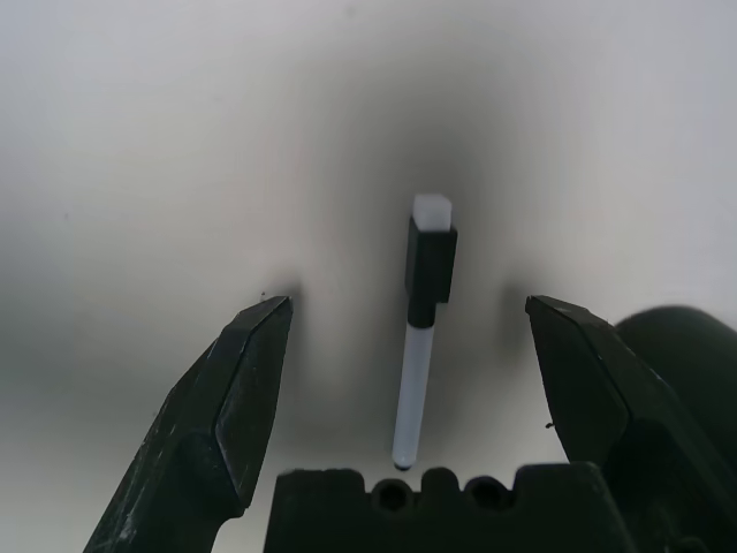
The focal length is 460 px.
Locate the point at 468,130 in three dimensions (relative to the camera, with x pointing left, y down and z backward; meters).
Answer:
(-0.028, -0.039, -0.123)

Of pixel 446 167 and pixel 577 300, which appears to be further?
pixel 577 300

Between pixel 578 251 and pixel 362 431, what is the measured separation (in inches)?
4.02

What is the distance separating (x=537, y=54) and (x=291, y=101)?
6.4 centimetres

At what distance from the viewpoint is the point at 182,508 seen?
0.072m

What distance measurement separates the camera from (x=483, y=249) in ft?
0.464

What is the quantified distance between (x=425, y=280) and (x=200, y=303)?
6.9 cm

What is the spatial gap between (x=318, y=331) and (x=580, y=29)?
4.42 inches

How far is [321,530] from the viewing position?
0.057 meters

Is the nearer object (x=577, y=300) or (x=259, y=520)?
(x=577, y=300)

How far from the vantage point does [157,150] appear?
0.380 feet

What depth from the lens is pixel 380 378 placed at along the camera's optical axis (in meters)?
0.164

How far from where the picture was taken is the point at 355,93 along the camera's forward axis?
11.5cm

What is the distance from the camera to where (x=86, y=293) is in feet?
0.438

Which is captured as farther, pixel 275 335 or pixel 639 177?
pixel 639 177

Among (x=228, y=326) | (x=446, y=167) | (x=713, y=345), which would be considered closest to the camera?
(x=228, y=326)

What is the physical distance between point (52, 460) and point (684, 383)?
218mm

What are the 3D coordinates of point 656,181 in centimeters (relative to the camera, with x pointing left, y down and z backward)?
(-8.9, -2.9, -13.7)

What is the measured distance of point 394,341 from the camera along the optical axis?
15.6 centimetres

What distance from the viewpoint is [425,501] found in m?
0.060

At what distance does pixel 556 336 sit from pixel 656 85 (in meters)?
0.076

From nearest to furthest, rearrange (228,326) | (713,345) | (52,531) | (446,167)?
(228,326) → (446,167) → (713,345) → (52,531)

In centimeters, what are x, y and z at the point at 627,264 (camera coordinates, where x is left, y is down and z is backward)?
(-8.8, -0.4, -15.1)
